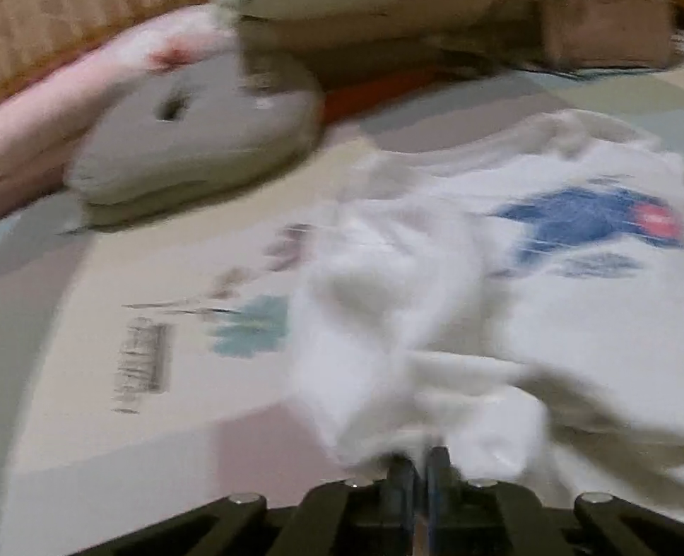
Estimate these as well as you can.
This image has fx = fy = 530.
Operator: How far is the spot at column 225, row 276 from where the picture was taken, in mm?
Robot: 431 mm.
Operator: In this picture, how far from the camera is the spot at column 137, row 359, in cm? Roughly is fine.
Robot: 37 cm.
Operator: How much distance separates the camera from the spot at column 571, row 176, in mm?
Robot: 408 mm.
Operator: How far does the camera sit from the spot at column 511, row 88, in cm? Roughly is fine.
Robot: 63 cm.
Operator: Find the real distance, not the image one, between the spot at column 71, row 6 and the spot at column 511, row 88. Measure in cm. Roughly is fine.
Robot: 221 cm.
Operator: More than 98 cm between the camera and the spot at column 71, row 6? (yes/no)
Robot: Yes.
